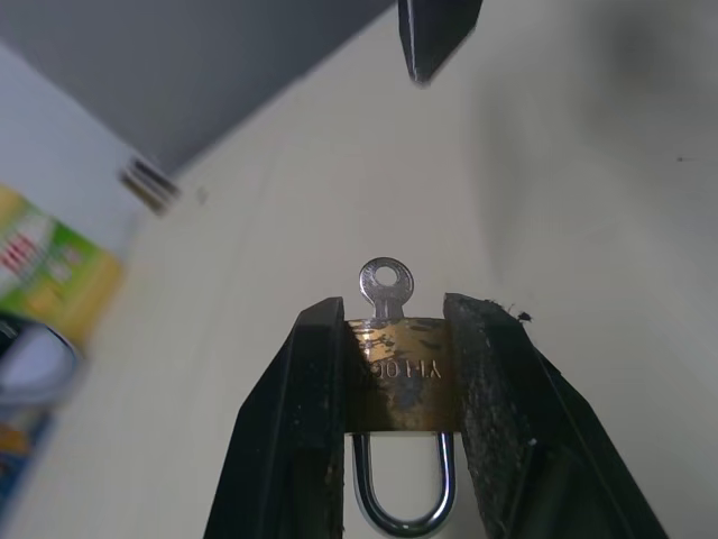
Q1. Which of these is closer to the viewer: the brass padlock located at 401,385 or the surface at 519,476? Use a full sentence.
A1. In the comparison between the brass padlock located at 401,385 and the surface at 519,476, the closer to the camera is the surface at 519,476.

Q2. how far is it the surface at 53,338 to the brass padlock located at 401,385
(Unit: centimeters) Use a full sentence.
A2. The straight-line distance between the surface at 53,338 and the brass padlock located at 401,385 is 48 cm.

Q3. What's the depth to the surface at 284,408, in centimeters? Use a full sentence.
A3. The range from the camera to the surface at 284,408 is 6 cm.

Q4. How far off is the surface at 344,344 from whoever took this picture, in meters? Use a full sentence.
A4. The camera is separated from the surface at 344,344 by 0.09 m.

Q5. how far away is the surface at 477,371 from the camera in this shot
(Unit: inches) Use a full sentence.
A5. From the viewpoint of this photo, the surface at 477,371 is 3 in away.

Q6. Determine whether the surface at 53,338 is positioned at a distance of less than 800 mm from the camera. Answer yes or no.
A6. yes

